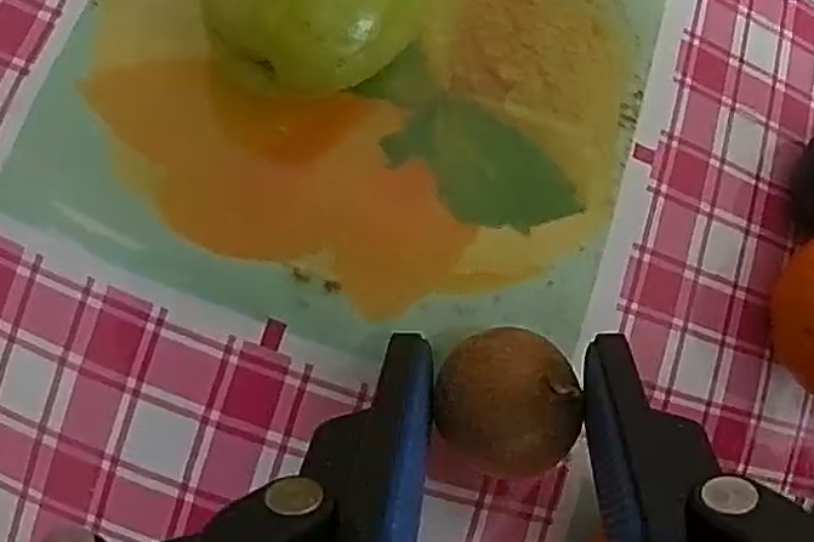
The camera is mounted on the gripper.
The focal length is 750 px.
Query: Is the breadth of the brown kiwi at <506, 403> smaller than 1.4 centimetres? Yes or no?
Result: No
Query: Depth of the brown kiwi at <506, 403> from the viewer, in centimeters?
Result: 11.5
